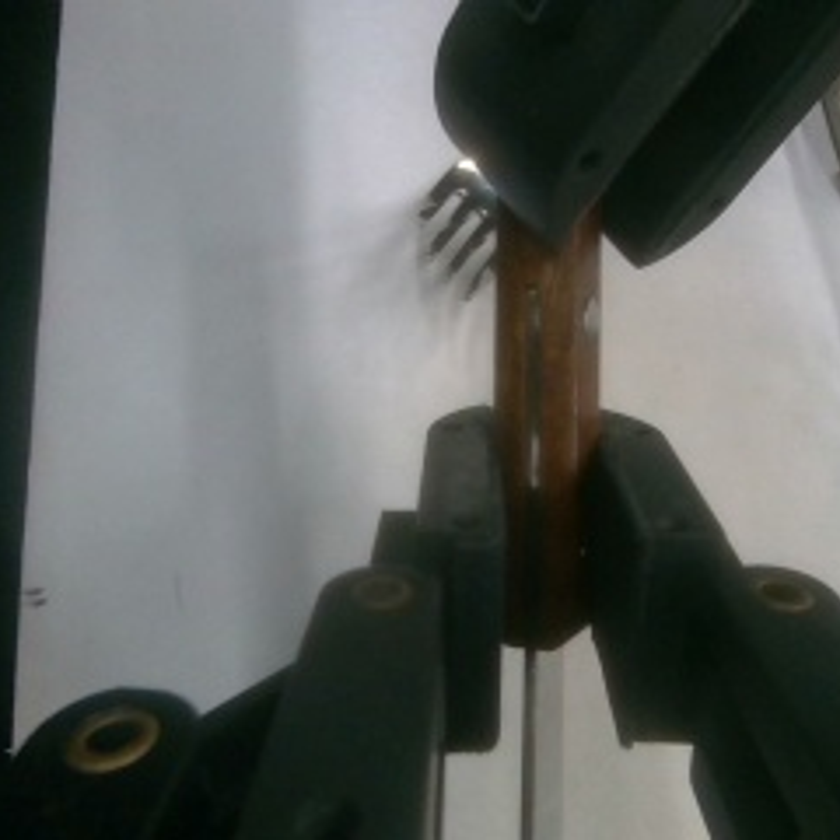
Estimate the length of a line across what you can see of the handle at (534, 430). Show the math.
Physical size: about 1.1 cm
Edge pixels: (498, 430), (596, 430)
Size in the image = 596 - 498 = 98 px
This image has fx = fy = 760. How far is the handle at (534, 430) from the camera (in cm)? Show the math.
Depth = focal length * physical size / size in the image = 760 * 1.1 / 98 = 8.5 cm
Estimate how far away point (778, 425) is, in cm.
21.1
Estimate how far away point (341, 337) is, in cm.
15.3
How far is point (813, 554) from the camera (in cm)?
20.1
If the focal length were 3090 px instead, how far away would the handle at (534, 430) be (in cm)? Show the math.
Depth = focal length * physical size / size in the image = 3090 * 1.1 / 98 = 34.7 cm
